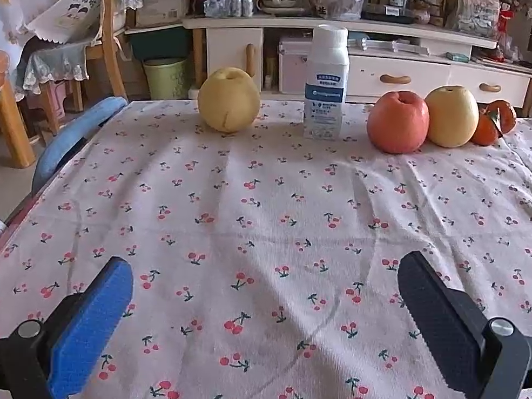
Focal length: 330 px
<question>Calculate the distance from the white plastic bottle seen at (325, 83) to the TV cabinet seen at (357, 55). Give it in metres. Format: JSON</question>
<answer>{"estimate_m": 1.069}</answer>
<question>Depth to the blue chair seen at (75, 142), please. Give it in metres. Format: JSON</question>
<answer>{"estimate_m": 0.393}</answer>
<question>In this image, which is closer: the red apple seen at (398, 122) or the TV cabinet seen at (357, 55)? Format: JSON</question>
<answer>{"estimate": "red apple"}</answer>
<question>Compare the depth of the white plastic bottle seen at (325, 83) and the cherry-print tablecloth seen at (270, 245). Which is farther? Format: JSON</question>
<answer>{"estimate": "white plastic bottle"}</answer>
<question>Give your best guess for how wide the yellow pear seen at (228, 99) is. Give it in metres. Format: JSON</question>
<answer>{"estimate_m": 0.077}</answer>
